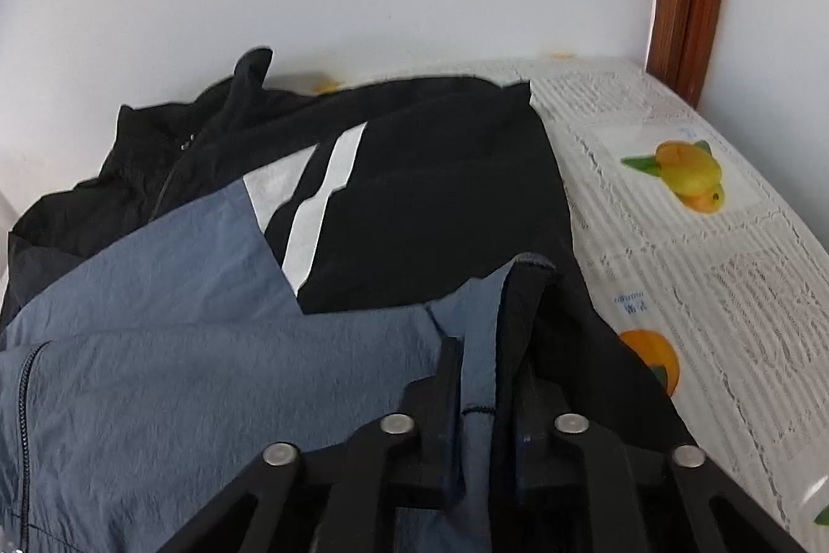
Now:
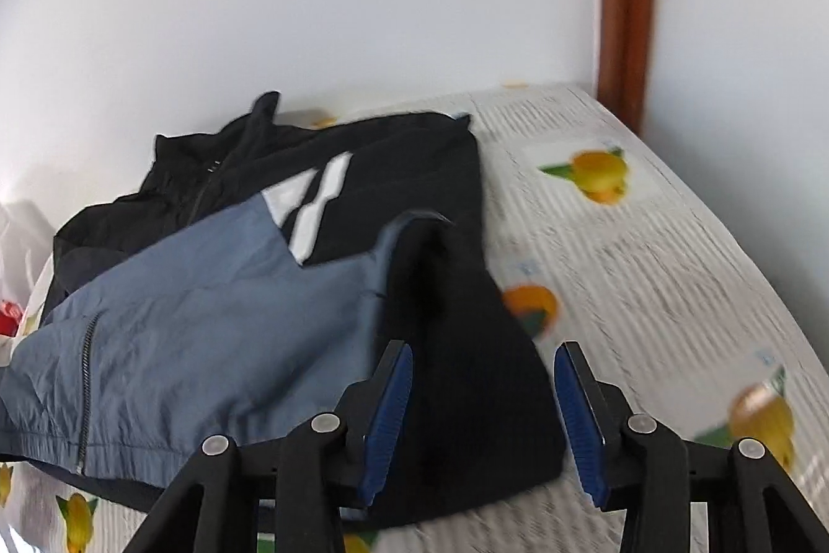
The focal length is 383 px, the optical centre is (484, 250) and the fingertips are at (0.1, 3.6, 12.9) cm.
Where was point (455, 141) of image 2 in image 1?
[513, 118]
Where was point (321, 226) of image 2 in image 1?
[323, 233]
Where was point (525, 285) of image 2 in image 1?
[631, 328]
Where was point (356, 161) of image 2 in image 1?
[371, 137]
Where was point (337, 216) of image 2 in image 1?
[347, 218]
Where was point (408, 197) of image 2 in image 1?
[452, 194]
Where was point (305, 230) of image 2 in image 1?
[302, 238]
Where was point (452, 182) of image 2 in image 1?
[514, 176]
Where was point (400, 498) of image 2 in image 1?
out of view
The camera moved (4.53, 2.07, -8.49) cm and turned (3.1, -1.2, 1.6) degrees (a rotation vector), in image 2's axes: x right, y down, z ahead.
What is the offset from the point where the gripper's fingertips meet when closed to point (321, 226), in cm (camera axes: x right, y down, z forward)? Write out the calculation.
Match in image 1: (323, 233)
Lens distortion: small
With the camera's turn undone = (323, 233) rotated by (-3.1, 1.2, -1.6) degrees = (332, 258)
Parallax in y = 258 − 226 = 32 px
Pixels from centre = 258 − 250 = 8 px
Depth = (focal length × move down − pixels from centre × move ahead) ÷ parallax = (383 × 2.07 − 8 × (-8.49)) ÷ 32 = (792.81 − (-67.92)) ÷ 32 = 860.73 ÷ 32 = 26.9 cm
Right of the camera ≈ -12.3 cm
Down from the camera ≈ -1.8 cm
From the fingertips = (right, down, depth) − fingertips = (-12.3, -1.8, 26.9) − (0.1, 3.6, 12.9) = (-12.4, -5.4, 14.0) cm
Between the fingers? no
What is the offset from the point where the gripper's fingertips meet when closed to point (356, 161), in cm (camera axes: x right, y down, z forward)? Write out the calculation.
Match in image 1: (371, 137)
Lens distortion: too large to triangulate
Depth by eye ≈ 32.5 cm
Right of the camera ≈ -11.6 cm
Down from the camera ≈ -8.1 cm
From the fingertips = (right, down, depth) − fingertips = (-11.6, -8.1, 32.5) − (0.1, 3.6, 12.9) = (-11.7, -11.7, 19.6) cm
Between the fingers? no
